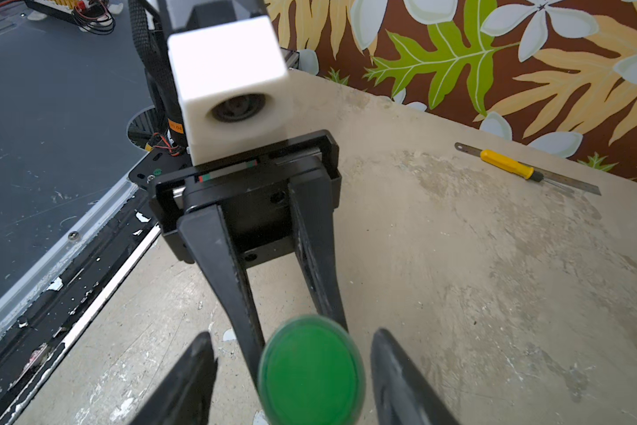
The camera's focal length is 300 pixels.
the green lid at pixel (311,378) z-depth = 9.0 cm.
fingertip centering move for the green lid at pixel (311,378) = 0.6 cm right / 0.3 cm down.
